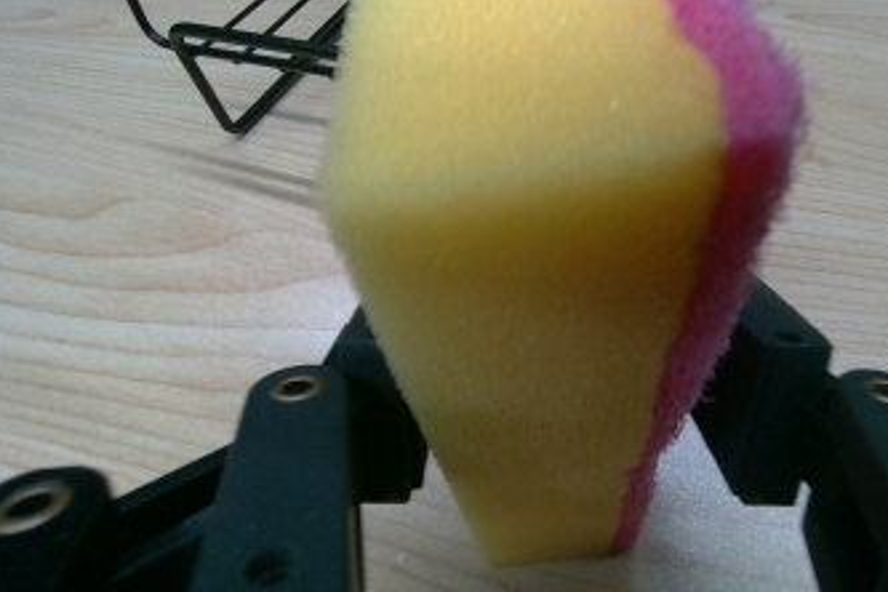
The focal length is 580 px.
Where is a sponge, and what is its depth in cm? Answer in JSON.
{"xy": [556, 172], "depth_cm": 3.5}
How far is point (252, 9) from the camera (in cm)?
25.7
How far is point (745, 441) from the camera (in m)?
0.077
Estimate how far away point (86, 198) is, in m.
0.200
